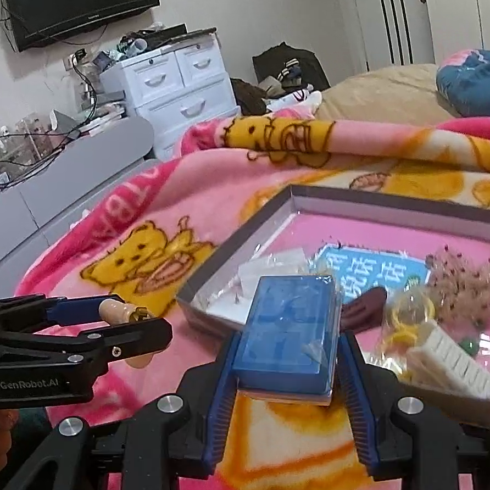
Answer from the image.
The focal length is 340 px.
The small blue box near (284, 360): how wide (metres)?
0.031 metres, roughly.
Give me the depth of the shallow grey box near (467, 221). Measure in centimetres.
I'd say 34.2 centimetres.
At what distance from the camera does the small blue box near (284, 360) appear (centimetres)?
Estimated at 10.1 centimetres.
